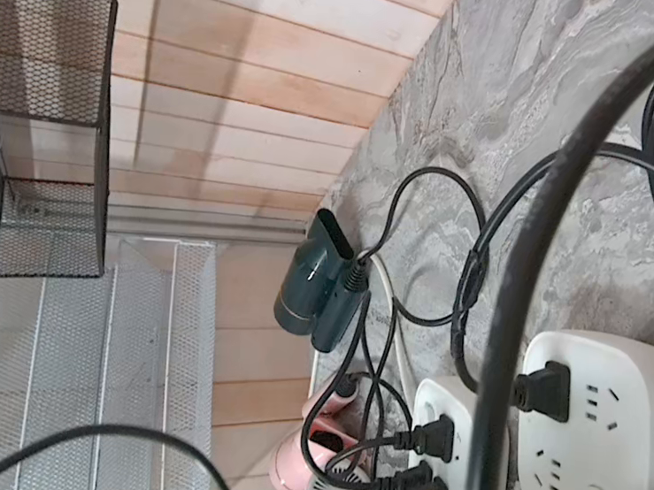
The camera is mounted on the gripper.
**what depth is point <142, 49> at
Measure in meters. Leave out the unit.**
0.654

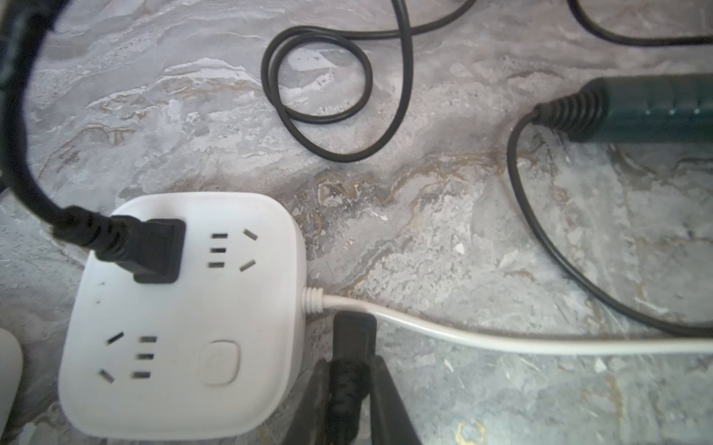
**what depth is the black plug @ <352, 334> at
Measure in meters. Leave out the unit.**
0.100

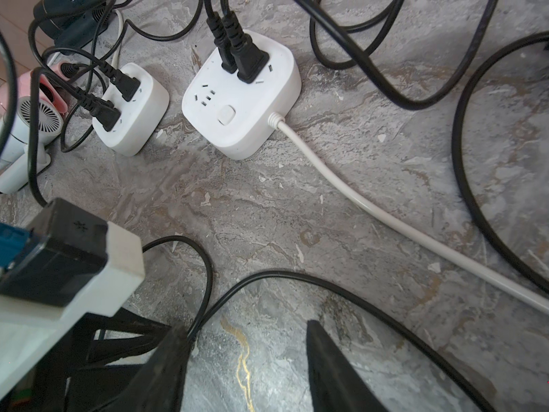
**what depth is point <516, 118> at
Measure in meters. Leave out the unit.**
0.155

